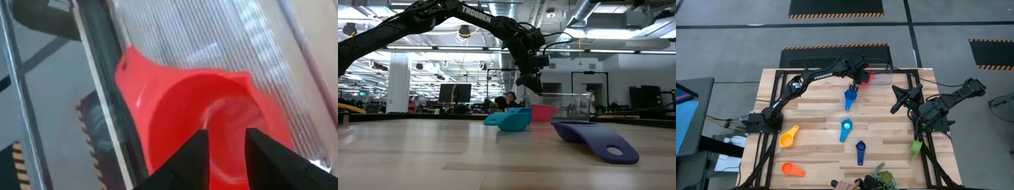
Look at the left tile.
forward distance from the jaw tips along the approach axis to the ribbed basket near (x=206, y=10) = 13.3 centimetres
